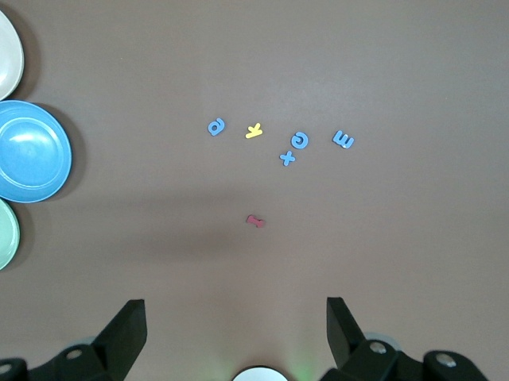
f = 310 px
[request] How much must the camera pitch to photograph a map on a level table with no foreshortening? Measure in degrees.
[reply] ~10 deg.
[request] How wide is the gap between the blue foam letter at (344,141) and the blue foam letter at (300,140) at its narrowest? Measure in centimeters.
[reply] ~5 centimetres.
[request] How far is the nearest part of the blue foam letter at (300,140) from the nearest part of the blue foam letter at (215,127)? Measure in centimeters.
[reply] ~13 centimetres.
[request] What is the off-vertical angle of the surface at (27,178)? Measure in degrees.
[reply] ~88 deg.
